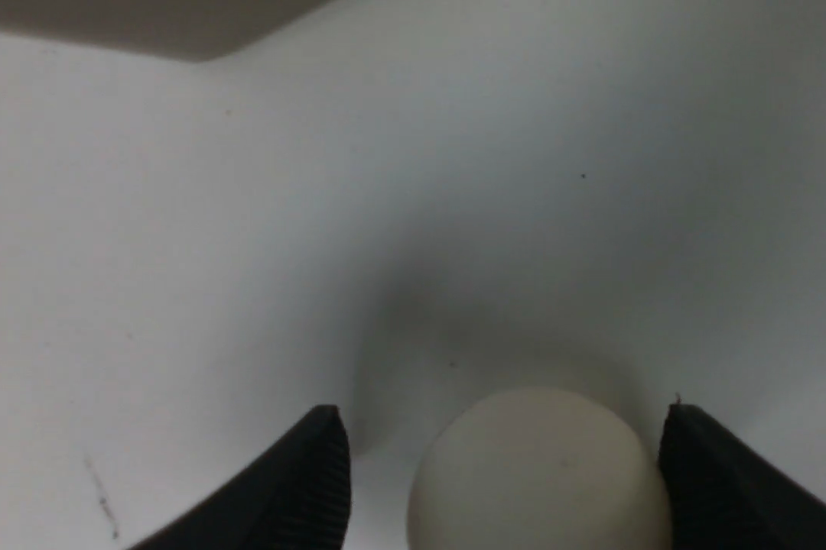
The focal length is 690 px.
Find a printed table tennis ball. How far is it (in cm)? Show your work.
Location: (537, 480)
Endpoints: (418, 469), (657, 469)
Size in the image = 657 − 418 = 239 px
Actual size ≈ 3.6 cm
Distance from the camera = focal length × actual size ÷ size in the image = 690 × 3.6 ÷ 239 = 10.4 cm
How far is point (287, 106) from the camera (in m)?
0.132
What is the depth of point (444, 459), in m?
0.100
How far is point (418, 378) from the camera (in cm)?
12.7
